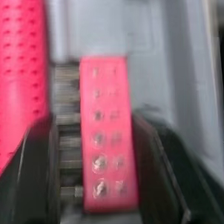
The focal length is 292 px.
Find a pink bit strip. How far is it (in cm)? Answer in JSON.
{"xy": [105, 133], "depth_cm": 9.1}
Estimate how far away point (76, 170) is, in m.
0.09
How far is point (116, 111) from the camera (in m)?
0.09
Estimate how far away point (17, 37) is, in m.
0.10
